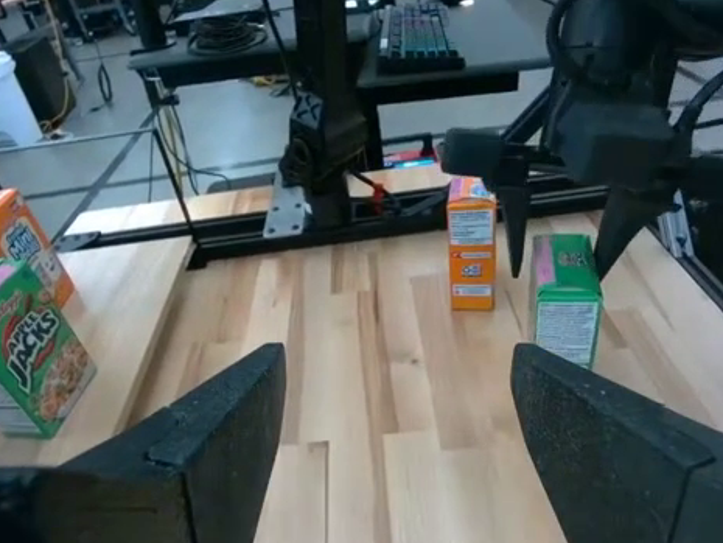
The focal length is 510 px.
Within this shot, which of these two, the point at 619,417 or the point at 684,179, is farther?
the point at 684,179

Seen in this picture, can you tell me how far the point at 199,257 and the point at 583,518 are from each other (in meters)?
0.598

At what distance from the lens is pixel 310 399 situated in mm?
440

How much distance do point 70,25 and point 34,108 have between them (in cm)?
140.6

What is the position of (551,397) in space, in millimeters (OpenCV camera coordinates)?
(33, 22, 88)

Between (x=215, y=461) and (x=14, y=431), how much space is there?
41.1cm

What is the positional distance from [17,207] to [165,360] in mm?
200

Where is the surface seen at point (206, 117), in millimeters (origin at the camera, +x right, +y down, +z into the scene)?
(-1100, -1086, 3544)

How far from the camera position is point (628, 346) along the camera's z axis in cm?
44.2

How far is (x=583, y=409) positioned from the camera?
78 mm

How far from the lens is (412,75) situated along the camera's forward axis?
0.928 metres

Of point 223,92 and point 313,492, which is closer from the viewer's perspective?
point 313,492

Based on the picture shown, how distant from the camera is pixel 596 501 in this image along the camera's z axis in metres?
0.076

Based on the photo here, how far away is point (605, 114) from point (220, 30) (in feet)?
2.964

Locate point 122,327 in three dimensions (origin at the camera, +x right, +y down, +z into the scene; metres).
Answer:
(-0.231, 0.054, 0.479)

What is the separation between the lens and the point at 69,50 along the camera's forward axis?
435.5 centimetres

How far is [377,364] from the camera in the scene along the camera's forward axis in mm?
463

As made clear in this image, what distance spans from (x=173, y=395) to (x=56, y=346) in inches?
4.39

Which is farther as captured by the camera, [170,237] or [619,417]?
[170,237]

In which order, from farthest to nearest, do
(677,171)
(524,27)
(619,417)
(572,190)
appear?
(524,27)
(572,190)
(677,171)
(619,417)

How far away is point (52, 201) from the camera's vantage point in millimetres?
2824

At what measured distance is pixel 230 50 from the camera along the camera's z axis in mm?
953

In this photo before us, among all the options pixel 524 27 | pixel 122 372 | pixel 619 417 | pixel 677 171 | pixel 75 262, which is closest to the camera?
pixel 619 417
